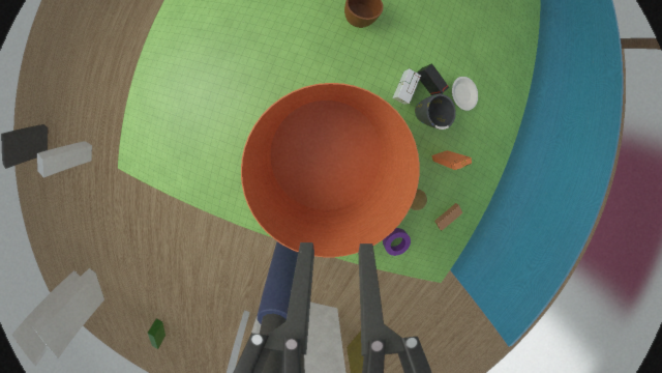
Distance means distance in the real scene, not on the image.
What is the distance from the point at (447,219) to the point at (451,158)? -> 141 millimeters
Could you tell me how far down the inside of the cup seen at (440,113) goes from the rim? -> 54 millimeters
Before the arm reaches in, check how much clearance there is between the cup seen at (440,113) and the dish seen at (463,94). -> 41 millimeters
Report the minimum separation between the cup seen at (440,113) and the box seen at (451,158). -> 54 millimeters
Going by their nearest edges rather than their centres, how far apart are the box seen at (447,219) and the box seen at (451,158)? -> 106 millimeters
